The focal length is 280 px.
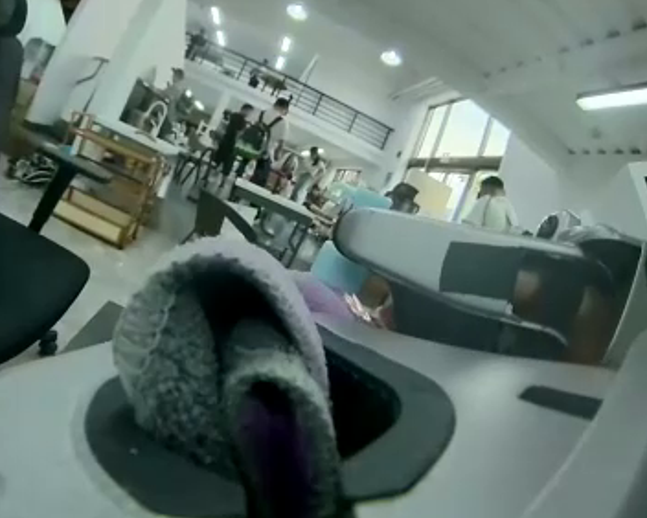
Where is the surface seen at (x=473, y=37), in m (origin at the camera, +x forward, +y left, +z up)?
(2.062, -1.575, 1.952)

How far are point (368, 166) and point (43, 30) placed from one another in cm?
668.1

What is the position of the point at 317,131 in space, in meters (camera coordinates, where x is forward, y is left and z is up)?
(5.032, 0.052, 2.437)

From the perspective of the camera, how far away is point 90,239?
1.49 metres

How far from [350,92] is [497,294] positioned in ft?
19.01

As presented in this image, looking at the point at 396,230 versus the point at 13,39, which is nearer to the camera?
the point at 396,230

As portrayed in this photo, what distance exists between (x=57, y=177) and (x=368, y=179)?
558.1cm

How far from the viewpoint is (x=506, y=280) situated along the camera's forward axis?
10.3 centimetres

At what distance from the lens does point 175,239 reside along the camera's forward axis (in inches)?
89.31

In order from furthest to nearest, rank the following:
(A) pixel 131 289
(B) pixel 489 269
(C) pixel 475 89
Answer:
(C) pixel 475 89 → (A) pixel 131 289 → (B) pixel 489 269

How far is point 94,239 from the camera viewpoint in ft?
4.95

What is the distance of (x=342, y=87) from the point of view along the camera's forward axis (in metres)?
4.82

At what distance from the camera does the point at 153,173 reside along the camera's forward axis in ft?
5.32

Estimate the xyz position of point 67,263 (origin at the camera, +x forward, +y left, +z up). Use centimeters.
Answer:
(60.4, 71.7, -6.2)

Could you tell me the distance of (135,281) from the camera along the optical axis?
144.8 cm

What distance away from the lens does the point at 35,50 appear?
65.20 inches

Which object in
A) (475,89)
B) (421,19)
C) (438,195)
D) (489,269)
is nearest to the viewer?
(489,269)

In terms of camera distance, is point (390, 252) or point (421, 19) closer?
point (390, 252)

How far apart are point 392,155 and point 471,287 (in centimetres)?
600.8

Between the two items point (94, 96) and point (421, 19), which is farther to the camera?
point (421, 19)

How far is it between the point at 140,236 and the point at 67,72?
205.6cm

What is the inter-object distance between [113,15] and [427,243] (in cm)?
381.0

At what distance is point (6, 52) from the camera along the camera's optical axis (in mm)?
308
